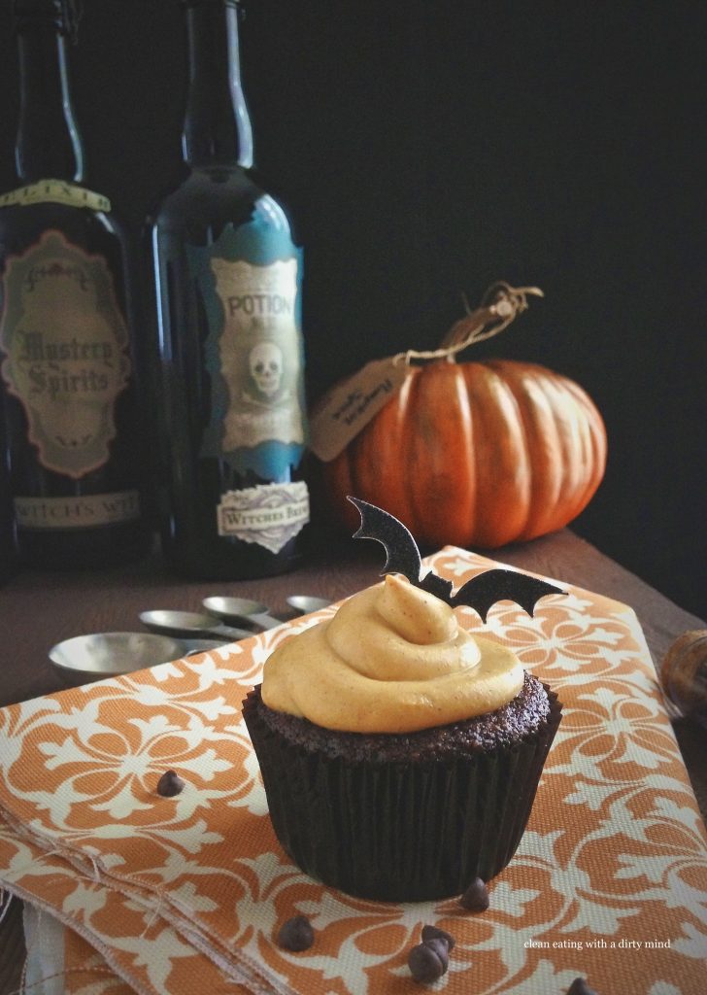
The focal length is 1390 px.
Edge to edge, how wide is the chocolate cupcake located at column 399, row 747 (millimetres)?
71

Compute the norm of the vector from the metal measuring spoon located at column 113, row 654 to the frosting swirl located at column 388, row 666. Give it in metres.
0.135

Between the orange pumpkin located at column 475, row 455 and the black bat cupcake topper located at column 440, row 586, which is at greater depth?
orange pumpkin

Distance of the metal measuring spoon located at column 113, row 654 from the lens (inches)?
16.7

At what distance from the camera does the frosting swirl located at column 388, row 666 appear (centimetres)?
31.8

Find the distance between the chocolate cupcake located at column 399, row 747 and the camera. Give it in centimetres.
31.2

